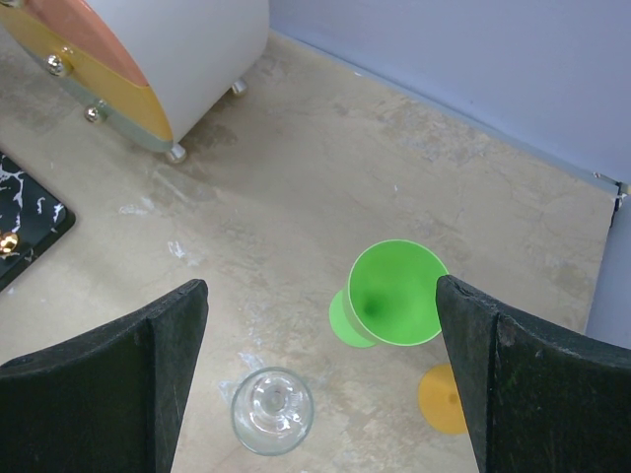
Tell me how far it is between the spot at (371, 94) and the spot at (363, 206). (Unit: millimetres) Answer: 176
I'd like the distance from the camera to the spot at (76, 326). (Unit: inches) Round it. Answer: 17
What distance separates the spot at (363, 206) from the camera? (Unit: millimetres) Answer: 498
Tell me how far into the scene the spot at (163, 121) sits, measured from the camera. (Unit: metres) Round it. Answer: 0.36
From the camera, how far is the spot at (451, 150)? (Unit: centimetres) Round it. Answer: 54
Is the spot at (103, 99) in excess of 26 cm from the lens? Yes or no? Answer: yes
